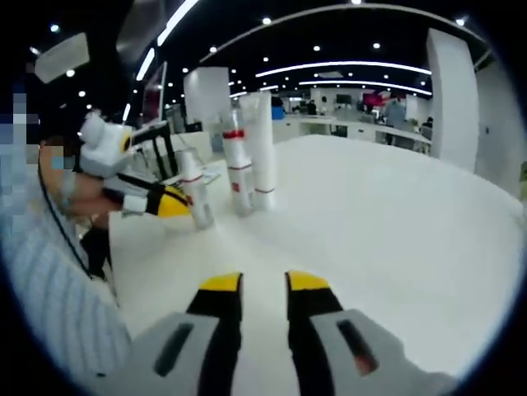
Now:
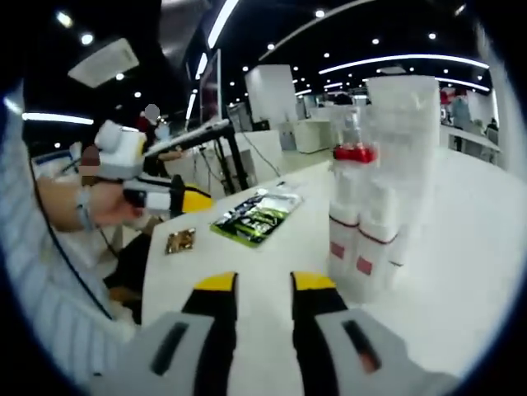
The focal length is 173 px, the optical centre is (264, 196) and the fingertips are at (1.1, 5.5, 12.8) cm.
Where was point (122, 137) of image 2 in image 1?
[105, 131]
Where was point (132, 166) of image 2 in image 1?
[113, 163]
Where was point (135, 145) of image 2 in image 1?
[118, 141]
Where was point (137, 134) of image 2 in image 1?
[122, 129]
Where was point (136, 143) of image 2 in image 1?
[119, 139]
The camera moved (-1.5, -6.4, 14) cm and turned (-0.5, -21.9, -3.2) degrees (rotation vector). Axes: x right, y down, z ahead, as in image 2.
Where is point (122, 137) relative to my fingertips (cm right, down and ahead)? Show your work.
Match in image 1: (105, 131)
Lens distortion: too large to triangulate
Depth by eye ≈ 15.9 cm
Right of the camera ≈ -18.5 cm
Down from the camera ≈ -7.7 cm
From the fingertips = (right, down, depth) - fingertips = (-18.5, -7.7, 15.9) - (1.1, 5.5, 12.8) = (-19.6, -13.2, 3.1) cm
Would closing now pinch that exact spot? no
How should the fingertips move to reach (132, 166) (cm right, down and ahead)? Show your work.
Match in image 1: (113, 163)
Lens distortion: too large to triangulate
Depth by eye ≈ 17.5 cm
Right of the camera ≈ -17.2 cm
Down from the camera ≈ -3.9 cm
From the fingertips = (right, down, depth) - fingertips = (-17.2, -3.9, 17.5) - (1.1, 5.5, 12.8) = (-18.3, -9.4, 4.7) cm
Would closing now pinch that exact spot? no
